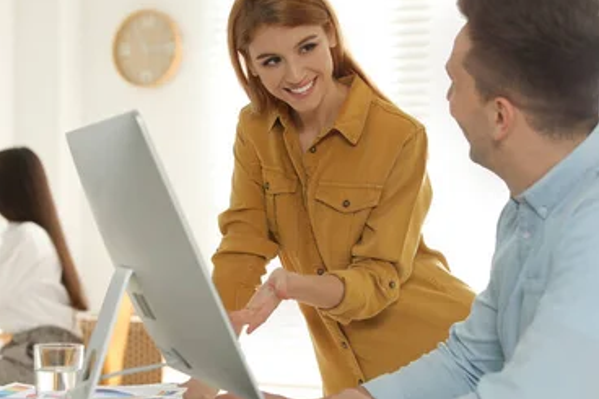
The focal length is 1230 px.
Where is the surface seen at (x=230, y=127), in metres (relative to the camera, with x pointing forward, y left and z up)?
(5.29, 0.30, 0.31)

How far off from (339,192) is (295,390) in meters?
2.82

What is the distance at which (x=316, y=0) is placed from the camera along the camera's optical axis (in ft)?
7.77

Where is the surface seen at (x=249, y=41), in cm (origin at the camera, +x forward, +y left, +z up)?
(239, 10, 31)

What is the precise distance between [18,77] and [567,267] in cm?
434

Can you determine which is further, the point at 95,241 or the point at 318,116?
the point at 95,241

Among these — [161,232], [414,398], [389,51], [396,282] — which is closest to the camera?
[161,232]

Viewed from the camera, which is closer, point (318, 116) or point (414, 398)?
point (414, 398)

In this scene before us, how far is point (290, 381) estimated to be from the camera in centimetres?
512

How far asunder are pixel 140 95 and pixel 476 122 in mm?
3945

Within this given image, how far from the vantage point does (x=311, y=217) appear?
2.44 meters

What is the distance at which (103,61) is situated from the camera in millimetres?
5500

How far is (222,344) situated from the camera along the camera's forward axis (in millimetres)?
1388

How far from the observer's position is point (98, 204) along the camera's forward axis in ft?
5.24

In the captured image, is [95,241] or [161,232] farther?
[95,241]

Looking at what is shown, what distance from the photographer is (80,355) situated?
5.59 ft

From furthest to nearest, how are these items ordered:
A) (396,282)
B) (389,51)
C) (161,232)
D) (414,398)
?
(389,51), (396,282), (414,398), (161,232)

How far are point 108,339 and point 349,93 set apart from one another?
3.47 ft

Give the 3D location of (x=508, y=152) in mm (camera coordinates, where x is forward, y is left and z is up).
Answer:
(1599, -271, 61)

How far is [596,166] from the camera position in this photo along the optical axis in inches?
60.8

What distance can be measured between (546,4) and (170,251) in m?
0.56

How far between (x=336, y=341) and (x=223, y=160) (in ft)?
9.60

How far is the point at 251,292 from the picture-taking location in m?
2.45
